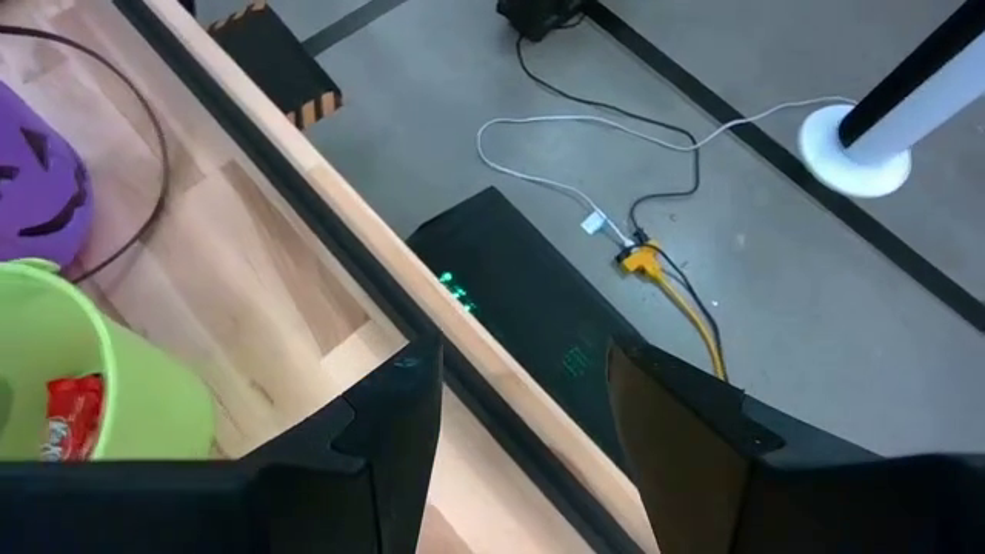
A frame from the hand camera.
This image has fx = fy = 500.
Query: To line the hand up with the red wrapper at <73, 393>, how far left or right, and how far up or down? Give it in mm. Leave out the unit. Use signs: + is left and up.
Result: (267, -119)
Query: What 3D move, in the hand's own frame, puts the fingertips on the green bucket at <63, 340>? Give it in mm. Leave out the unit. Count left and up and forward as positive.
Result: (260, -82, 161)
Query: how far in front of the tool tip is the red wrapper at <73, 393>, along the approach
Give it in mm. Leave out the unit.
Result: 164
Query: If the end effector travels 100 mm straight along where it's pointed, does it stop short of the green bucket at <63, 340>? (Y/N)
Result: Y.
